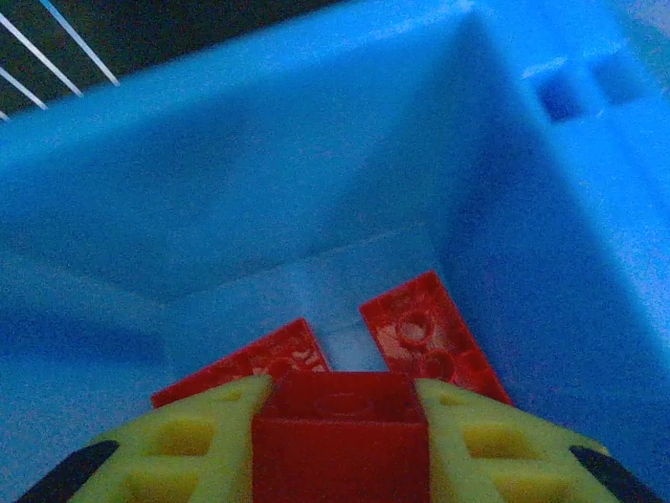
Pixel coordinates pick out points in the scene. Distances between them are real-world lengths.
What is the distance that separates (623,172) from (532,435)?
0.149 feet

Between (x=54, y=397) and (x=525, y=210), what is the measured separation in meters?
0.130

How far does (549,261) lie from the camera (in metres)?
0.082

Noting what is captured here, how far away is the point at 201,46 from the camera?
0.656ft

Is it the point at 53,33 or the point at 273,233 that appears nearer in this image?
the point at 273,233

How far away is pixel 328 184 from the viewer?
4.85 inches

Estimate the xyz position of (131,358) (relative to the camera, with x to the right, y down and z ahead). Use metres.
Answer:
(-0.076, 0.040, 0.150)

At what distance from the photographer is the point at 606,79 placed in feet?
0.237

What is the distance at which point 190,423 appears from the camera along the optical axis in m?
0.070

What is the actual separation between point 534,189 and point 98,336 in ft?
0.450

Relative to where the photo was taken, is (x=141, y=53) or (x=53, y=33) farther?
(x=141, y=53)

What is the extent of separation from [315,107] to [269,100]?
0.011 metres

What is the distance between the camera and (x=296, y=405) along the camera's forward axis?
0.303 ft

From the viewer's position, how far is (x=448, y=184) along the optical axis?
0.127 metres

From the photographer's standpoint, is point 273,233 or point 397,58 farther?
point 273,233

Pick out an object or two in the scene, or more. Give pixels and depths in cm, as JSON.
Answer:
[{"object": "red lego", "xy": [340, 403], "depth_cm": 9.0}]

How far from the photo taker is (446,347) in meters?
0.148

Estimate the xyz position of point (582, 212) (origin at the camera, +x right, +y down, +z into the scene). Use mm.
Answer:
(41, -6, 67)
